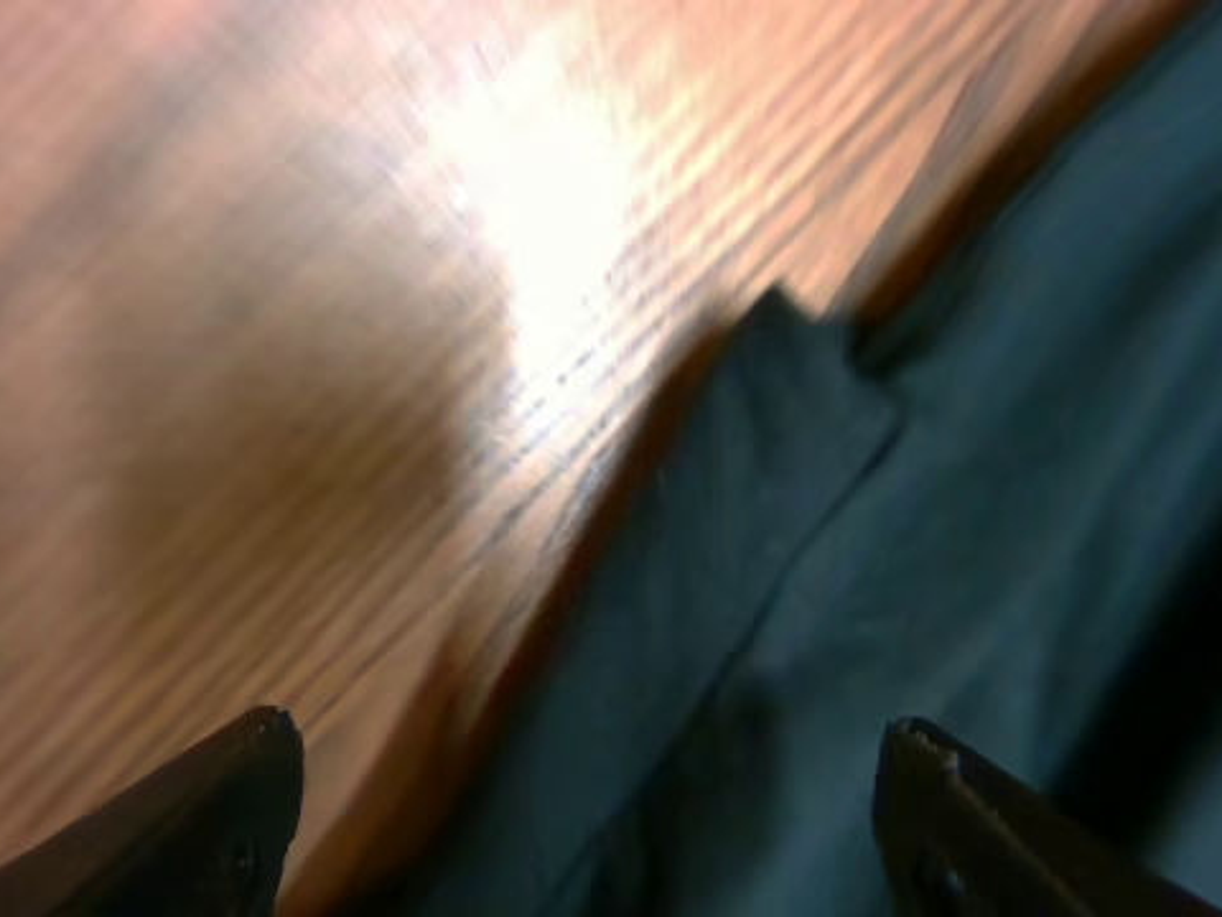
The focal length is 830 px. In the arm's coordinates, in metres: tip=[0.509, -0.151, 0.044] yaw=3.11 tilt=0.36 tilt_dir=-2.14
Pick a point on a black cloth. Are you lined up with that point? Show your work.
Black cloth: pixel (1017, 520)
Where the gripper would land: (534, 616)
Gap right in the image ≈ 0.093 m
Gap up in the image ≈ 0.014 m
Image right, in the arm's axes = (cos(yaw), sin(yaw)) = (cos(3.11), sin(3.11)) = (-1.000, 0.032)
Image up, in the arm's axes = (-sin(yaw), cos(yaw)) = (-0.032, -1.000)
Move = gap right · image right + gap up · image up = 0.093 · (-1.000, 0.032) + 0.014 · (-0.032, -1.000) = (-0.093, -0.011) m
New position = tip + move = (0.509, -0.151) + (-0.093, -0.011) = (0.416, -0.162) m
Distance to move = √((-0.093)² + (-0.011)²) = 0.094 m
Lined up (within 0.02 m)? 0.094 ≥ 0.02, so no
